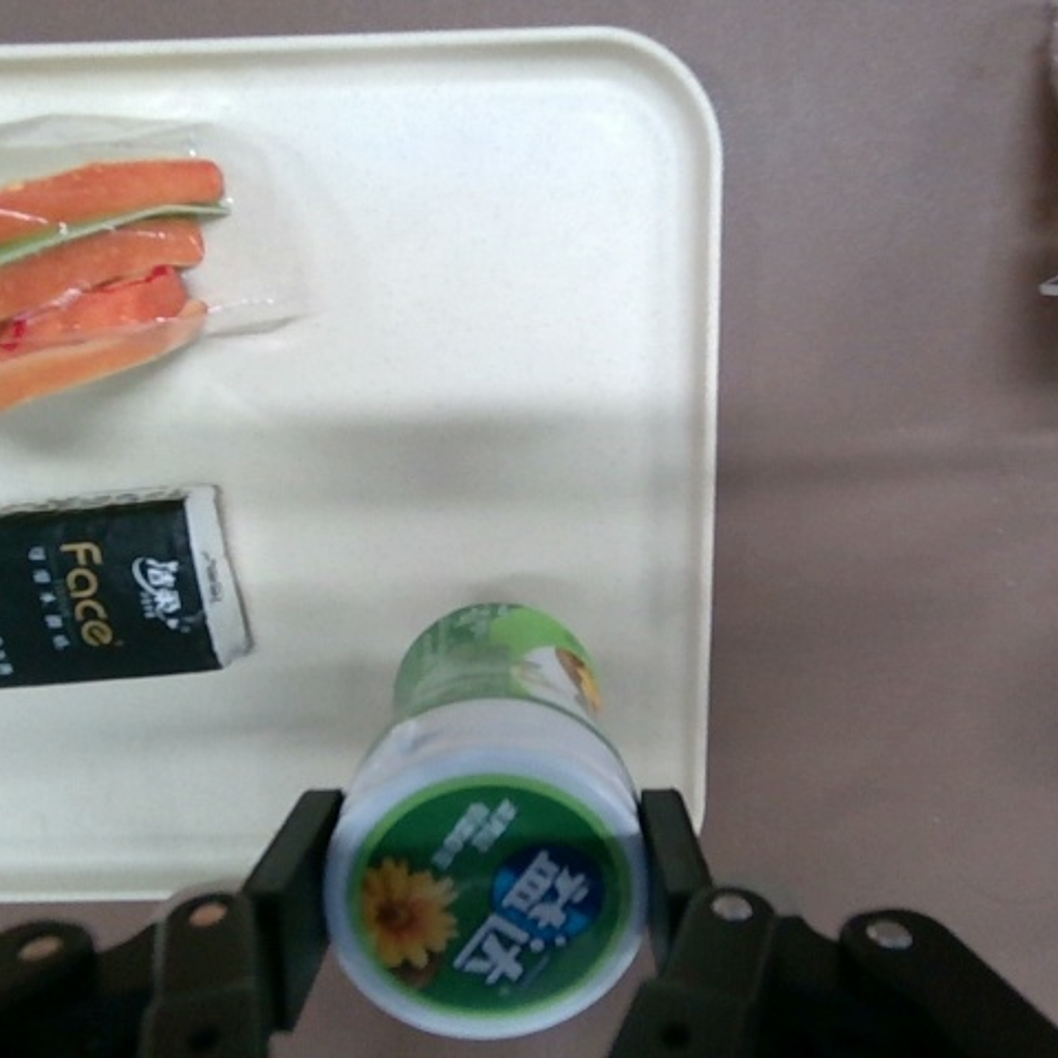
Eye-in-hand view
The green-rimmed label at column 490, row 887 measures 4.5 centimetres across.
